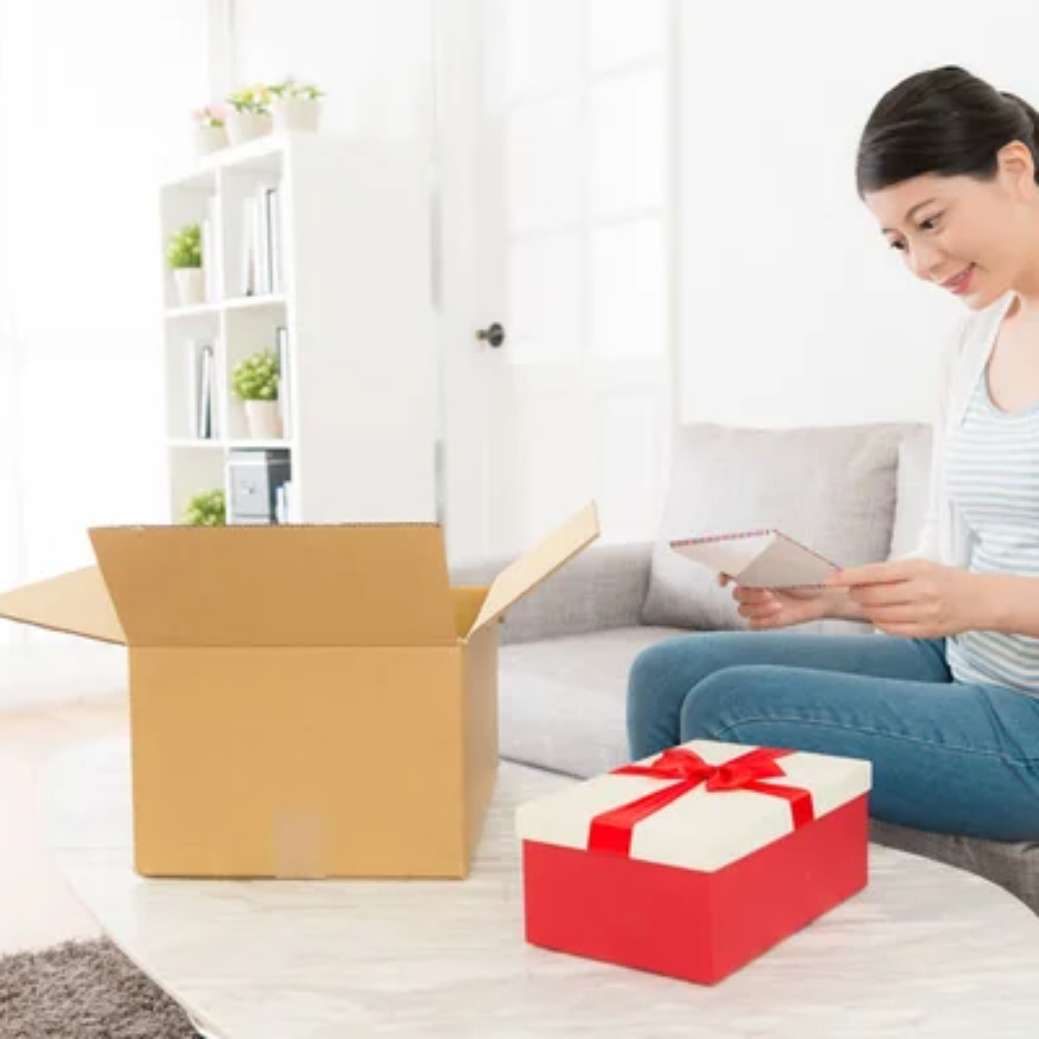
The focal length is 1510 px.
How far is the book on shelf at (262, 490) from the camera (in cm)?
399.6
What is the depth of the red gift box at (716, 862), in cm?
104.7
